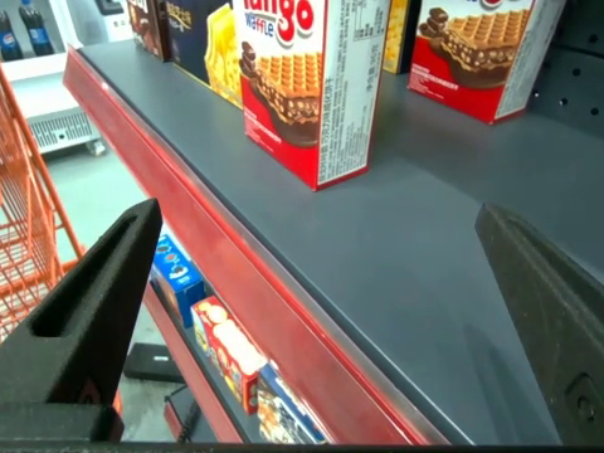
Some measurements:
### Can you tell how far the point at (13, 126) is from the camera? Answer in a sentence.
The point at (13, 126) is at a depth of 58.6 cm.

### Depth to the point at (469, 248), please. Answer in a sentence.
From where the picture was taken, the point at (469, 248) is about 24.1 cm away.

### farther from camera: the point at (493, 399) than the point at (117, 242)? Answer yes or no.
Yes.

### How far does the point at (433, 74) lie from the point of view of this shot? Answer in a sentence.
From where the picture was taken, the point at (433, 74) is about 39.9 cm away.

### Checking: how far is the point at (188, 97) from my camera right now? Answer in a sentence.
The depth of the point at (188, 97) is 39.0 cm.

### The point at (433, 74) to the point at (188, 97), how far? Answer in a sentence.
Between the point at (433, 74) and the point at (188, 97), the distance is 23.7 cm.

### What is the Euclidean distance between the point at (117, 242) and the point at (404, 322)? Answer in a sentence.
The point at (117, 242) and the point at (404, 322) sit about 14.4 cm from each other.

